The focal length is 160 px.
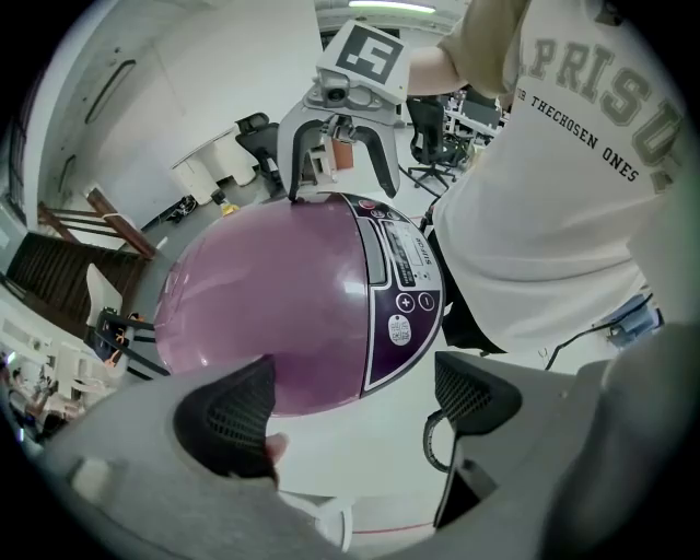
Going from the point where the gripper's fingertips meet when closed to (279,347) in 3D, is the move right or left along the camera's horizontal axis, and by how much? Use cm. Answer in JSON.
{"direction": "left", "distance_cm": 5.7}

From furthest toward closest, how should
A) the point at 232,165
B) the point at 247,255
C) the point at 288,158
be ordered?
the point at 232,165 → the point at 288,158 → the point at 247,255

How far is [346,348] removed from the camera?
10.3 centimetres

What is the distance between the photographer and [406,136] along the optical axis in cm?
259.3

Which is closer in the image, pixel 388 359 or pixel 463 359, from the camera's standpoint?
pixel 463 359

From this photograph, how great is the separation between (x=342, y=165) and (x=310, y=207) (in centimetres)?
248.8

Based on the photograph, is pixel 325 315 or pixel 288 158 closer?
pixel 325 315

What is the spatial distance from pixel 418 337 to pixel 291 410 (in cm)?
10.8

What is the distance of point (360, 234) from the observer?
153mm

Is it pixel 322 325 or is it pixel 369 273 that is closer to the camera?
pixel 322 325

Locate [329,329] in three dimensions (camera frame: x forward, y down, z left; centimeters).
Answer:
(10.6, 3.6, 1.5)

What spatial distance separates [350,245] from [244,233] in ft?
0.327

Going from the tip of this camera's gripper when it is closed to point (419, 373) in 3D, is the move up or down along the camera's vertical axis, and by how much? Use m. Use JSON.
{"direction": "down", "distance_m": 0.131}

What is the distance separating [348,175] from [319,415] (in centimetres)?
247.6

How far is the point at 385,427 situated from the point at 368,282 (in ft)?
0.937

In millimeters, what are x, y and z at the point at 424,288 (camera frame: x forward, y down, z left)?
(135, 11, -63)

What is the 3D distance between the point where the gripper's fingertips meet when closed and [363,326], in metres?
0.018

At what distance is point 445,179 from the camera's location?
170.3cm

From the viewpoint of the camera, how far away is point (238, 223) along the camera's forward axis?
14.3cm

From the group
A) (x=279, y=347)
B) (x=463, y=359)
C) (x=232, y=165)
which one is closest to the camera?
(x=463, y=359)

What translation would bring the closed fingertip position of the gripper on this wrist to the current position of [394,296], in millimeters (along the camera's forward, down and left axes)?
(15, -37, -25)

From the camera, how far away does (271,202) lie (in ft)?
0.579

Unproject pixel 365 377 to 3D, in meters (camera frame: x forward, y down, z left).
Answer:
(0.098, 0.068, -0.009)

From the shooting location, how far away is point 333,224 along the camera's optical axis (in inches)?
6.06

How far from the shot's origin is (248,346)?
0.086 metres

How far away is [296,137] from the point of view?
140mm

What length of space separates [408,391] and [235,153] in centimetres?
283.0
